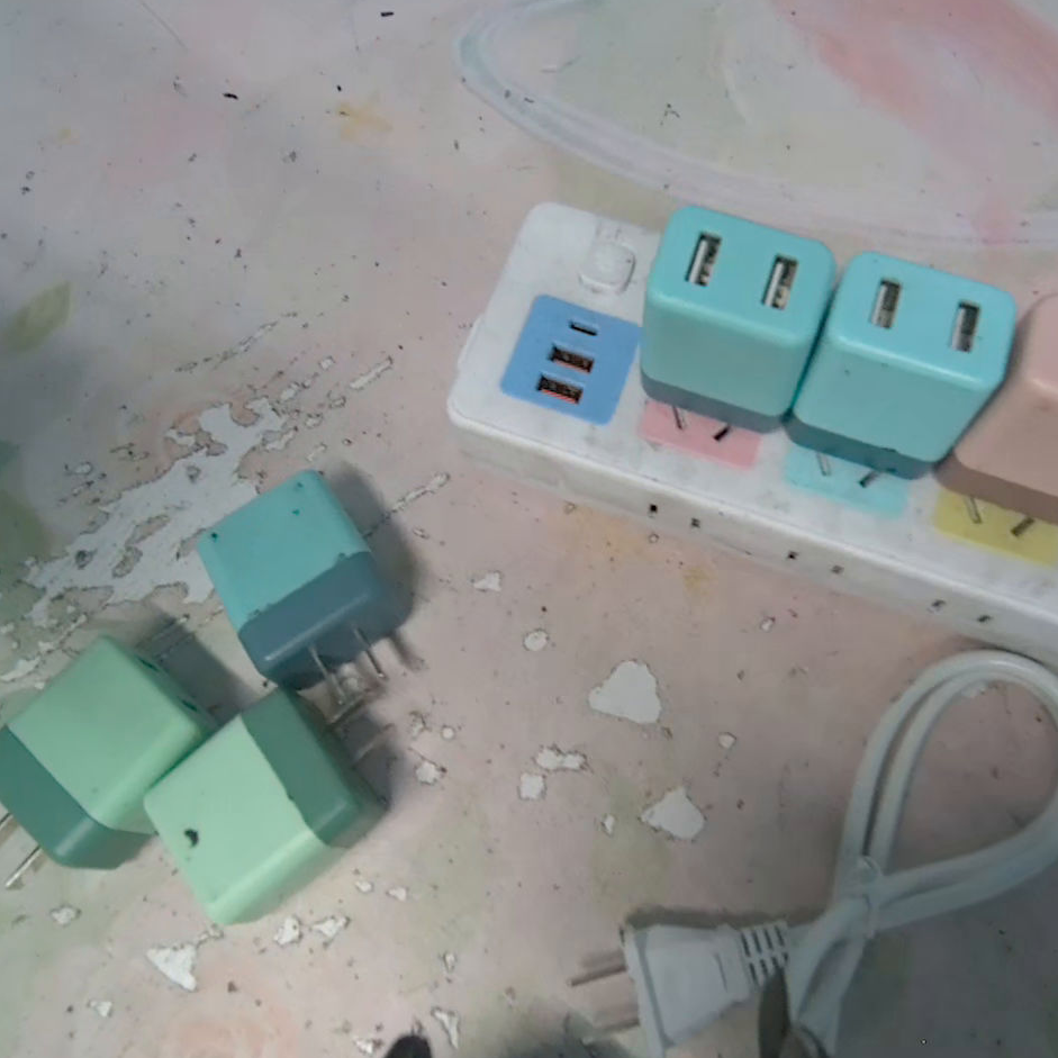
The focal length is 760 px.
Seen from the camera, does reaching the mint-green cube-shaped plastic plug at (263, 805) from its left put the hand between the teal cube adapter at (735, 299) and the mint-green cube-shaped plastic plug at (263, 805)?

no

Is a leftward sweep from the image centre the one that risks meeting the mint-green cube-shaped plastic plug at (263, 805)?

yes

